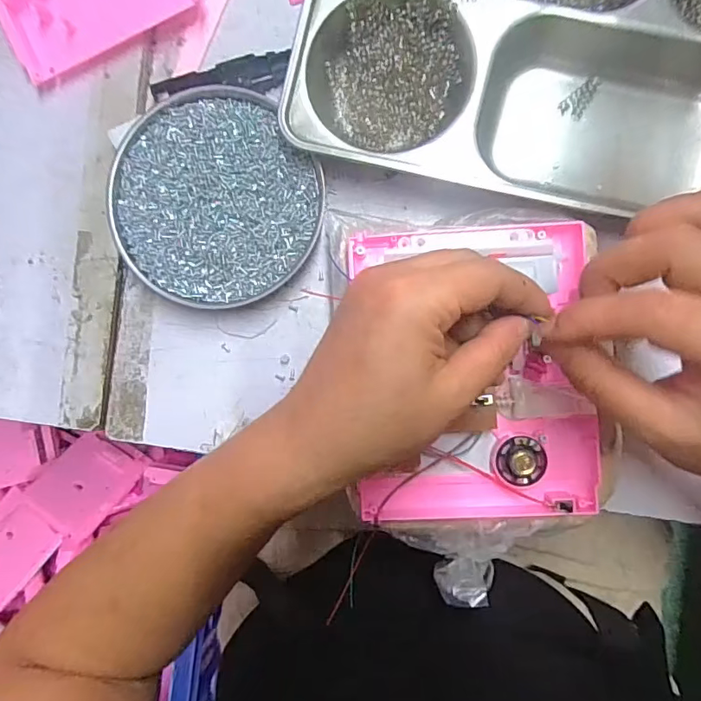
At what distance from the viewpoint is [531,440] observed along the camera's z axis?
28.8 centimetres

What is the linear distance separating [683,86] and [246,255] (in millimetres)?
291

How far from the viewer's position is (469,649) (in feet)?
1.29

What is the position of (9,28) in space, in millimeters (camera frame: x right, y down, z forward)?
(-222, -210, 329)

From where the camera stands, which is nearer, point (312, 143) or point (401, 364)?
point (401, 364)

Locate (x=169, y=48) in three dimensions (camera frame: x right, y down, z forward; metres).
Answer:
(-0.122, -0.203, 0.339)

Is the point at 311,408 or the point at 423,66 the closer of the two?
the point at 311,408

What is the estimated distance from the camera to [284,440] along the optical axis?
0.22 m

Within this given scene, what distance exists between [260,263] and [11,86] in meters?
0.22

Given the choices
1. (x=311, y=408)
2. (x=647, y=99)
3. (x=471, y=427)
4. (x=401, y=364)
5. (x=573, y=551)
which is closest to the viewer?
(x=401, y=364)

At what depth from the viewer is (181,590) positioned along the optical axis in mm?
254

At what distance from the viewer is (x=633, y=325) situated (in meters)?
0.18

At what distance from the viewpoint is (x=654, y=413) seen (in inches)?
7.92

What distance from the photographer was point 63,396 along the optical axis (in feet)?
1.12

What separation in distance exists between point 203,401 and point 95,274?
112 millimetres

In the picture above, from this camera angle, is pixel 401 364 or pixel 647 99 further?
pixel 647 99

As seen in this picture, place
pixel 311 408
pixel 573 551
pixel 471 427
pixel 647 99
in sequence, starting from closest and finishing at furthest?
1. pixel 311 408
2. pixel 471 427
3. pixel 647 99
4. pixel 573 551

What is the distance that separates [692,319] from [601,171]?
182 millimetres

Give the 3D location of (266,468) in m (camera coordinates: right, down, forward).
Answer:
(-0.036, 0.051, 0.217)

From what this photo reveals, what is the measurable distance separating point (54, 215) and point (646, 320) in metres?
0.35

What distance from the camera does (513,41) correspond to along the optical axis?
29.9cm

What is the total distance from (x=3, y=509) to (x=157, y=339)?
0.69 m

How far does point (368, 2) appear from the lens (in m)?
0.30
